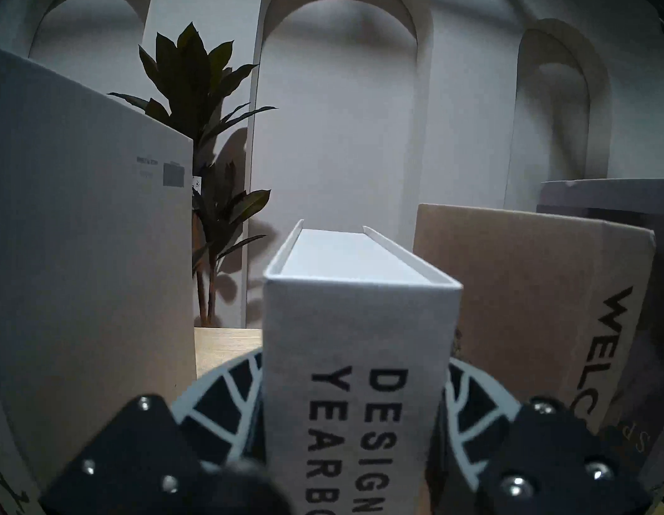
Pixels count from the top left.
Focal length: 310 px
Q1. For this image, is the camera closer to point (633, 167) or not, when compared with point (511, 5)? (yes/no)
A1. No

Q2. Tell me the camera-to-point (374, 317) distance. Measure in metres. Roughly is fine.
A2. 0.07 metres

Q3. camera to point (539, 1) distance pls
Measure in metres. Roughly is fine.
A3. 1.33 metres

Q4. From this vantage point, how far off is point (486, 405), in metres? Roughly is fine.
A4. 0.08 metres

